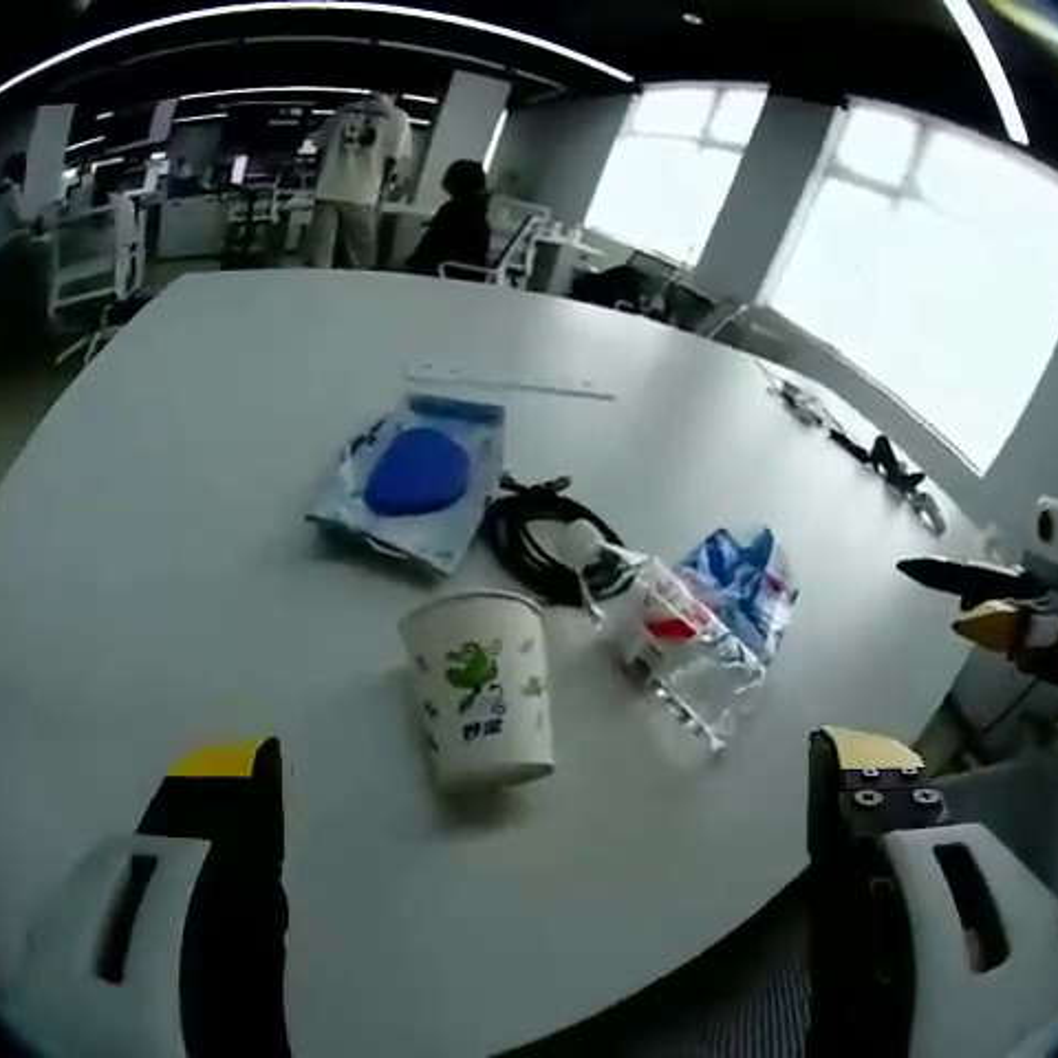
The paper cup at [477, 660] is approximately 0.06 m in width.
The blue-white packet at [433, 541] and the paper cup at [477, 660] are 0.14 m apart.
